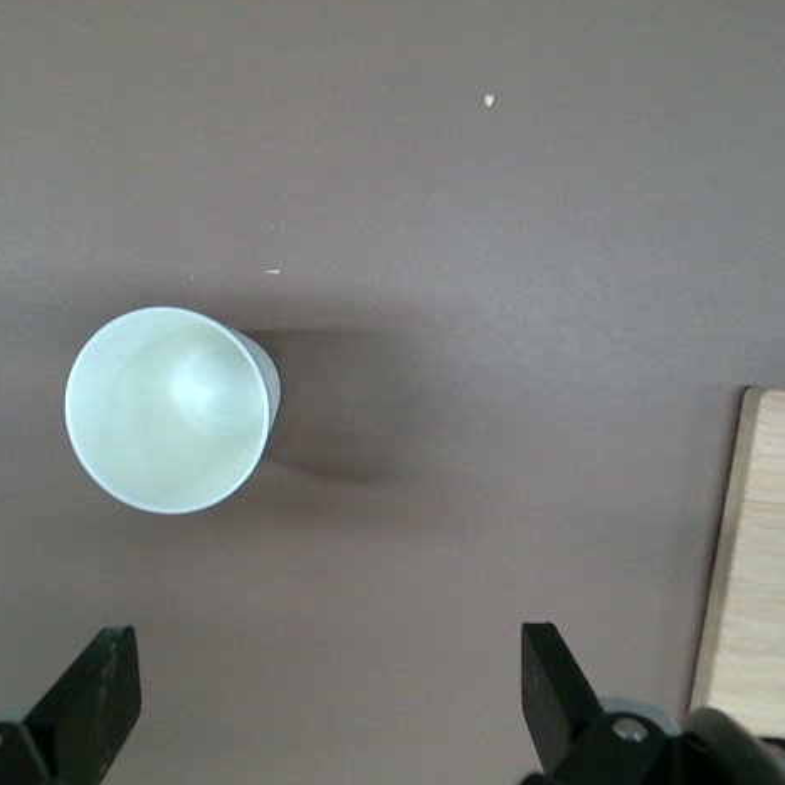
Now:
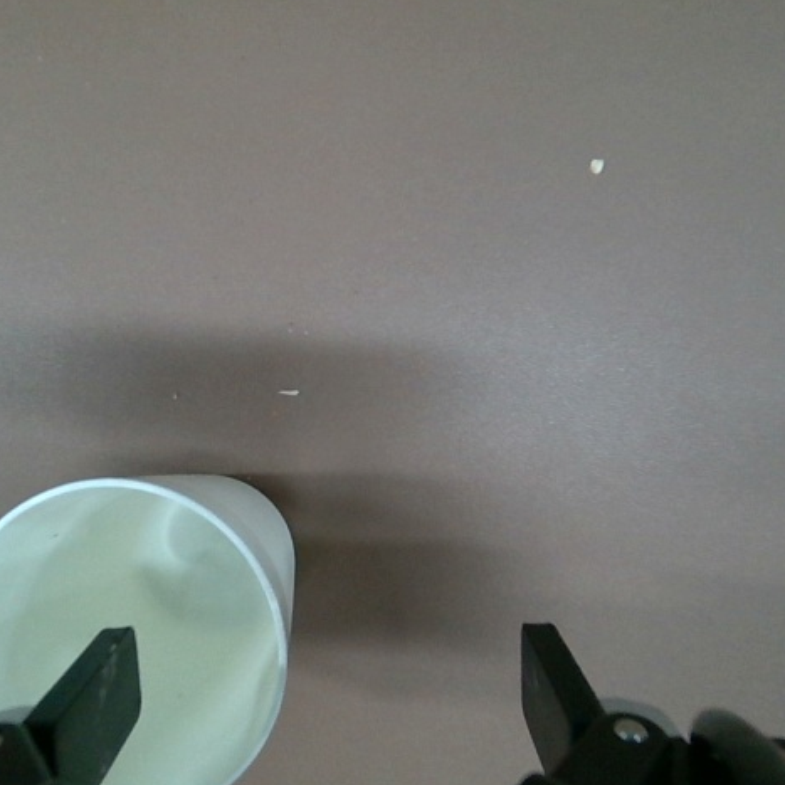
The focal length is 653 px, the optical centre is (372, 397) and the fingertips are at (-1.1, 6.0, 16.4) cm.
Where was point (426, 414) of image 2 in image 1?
[369, 284]
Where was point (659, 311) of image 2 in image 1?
[534, 206]
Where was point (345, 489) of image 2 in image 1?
[316, 342]
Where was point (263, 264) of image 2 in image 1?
[250, 179]
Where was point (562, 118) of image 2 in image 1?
[463, 64]
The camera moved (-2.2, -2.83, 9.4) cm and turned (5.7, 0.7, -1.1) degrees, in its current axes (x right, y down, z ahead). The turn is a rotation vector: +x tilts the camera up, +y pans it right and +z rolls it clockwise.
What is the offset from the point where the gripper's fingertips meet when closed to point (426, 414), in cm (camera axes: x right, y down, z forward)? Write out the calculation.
In image 1: (369, 284)
Lens distortion: small
Corrected for the turn = (369, 284) rotated by (-5.7, -0.7, 1.1) degrees = (363, 350)
Shift in y = 350 - 414 = -64 px
Pixels from centre = 350 - 397 = -47 px
Depth = (focal length · move down - pixels from centre · move ahead) / shift = (653 · (-2.83) - (-47) · 9.4) / (-64) = (-1847.99 - (-441.8)) / (-64) = -1406.19 / (-64) = 22.0 cm
Right of the camera = (x - centre x) · depth / focal length = (426 - 372) · 22.0 / 653 = 1.8 cm
Down from the camera = (y - centre y) · depth / focal length = (414 - 397) · 22.0 / 653 = 0.6 cm
Offset = (right, down, depth) - fingertips = (1.8, 0.6, 22.0) - (-1.1, 6.0, 16.4) = (2.9, -5.4, 5.6) cm
Would closing now pinch that exact spot? no
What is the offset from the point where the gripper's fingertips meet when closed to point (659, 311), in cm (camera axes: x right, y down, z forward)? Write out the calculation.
In image 1: (534, 206)
Lens distortion: small
Corrected for the turn = (534, 206) rotated by (-5.7, -0.7, 1.1) degrees = (525, 278)
Shift in x = 525 - 659 = -134 px
Pixels from centre = 525 - 372 = 153 px
Depth = (focal length · move right - pixels from centre · move ahead) / shift = (653 · (-2.2) - 153 · 9.4) / (-134) = (-1436.6 - 1438.2) / (-134) = -2874.8 / (-134) = 21.5 cm
Right of the camera = (x - centre x) · depth / focal length = (659 - 372) · 21.5 / 653 = 9.4 cm
Down from the camera = (y - centre y) · depth / focal length = (311 - 397) · 21.5 / 653 = -2.8 cm
Offset = (right, down, depth) - fingertips = (9.4, -2.8, 21.5) - (-1.1, 6.0, 16.4) = (10.5, -8.8, 5.1) cm
Would closing now pinch that exact spot? no
